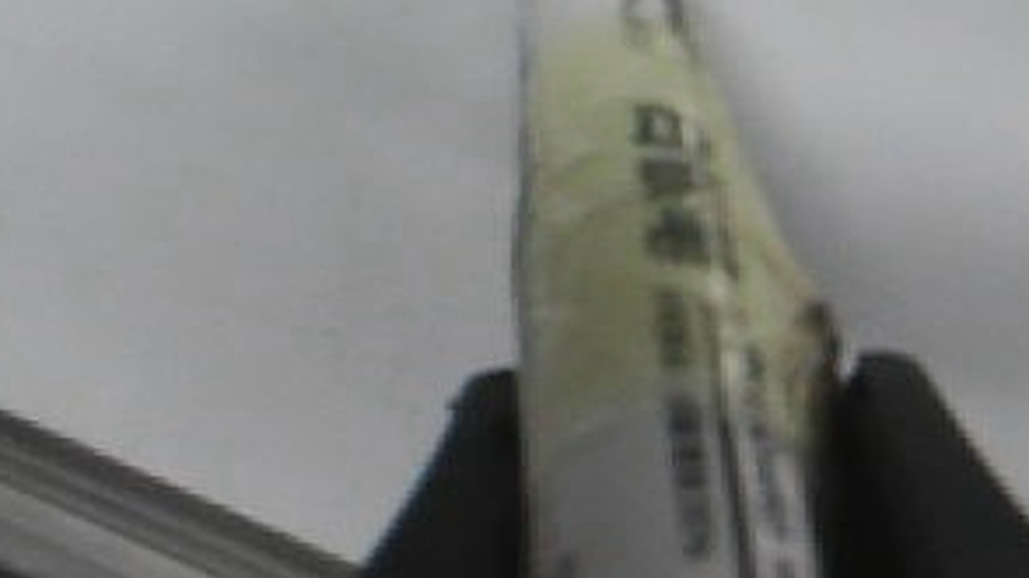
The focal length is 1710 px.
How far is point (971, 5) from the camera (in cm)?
16.4
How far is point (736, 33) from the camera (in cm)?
17.2
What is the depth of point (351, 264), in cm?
19.2
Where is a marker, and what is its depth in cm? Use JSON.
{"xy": [677, 352], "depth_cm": 9.6}
